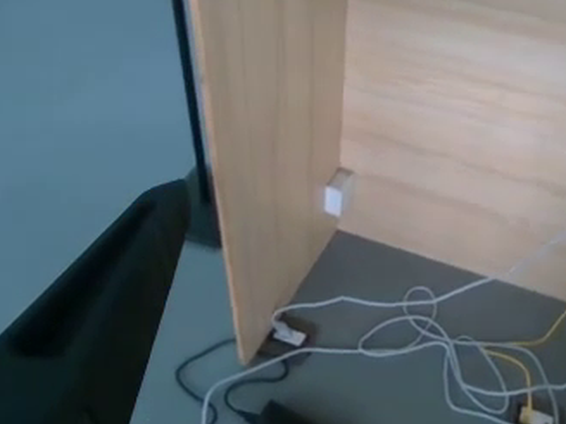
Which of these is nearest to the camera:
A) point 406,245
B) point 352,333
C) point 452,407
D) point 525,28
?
point 525,28

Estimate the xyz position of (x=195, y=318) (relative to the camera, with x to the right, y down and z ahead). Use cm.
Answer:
(-19.9, 25.3, 139.2)

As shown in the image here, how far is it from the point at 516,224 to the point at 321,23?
0.653 m

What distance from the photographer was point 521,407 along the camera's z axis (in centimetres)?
116.4

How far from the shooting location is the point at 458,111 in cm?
119.0

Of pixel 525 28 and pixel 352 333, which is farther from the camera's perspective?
pixel 352 333

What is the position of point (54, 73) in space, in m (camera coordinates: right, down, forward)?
(-0.842, -0.520, 2.305)

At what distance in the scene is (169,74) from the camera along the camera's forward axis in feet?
7.348

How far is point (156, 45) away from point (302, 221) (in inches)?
55.09

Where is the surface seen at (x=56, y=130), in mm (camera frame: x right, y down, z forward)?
(-745, -273, 2053)

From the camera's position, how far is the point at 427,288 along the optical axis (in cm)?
139.8

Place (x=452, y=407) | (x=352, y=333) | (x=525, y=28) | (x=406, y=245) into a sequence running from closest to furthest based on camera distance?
(x=525, y=28)
(x=452, y=407)
(x=352, y=333)
(x=406, y=245)

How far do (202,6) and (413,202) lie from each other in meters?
0.838

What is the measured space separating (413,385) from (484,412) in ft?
0.531

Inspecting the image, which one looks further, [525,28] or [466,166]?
[466,166]

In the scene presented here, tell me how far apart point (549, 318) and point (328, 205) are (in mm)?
606

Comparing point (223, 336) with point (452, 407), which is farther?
point (223, 336)

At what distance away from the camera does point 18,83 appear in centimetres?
225.9

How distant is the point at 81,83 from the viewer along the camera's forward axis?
7.356 feet

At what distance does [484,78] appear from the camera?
1.117 m

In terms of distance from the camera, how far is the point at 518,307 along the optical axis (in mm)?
1333

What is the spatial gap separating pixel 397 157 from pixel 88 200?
3.152ft

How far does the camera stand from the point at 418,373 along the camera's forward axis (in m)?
1.248
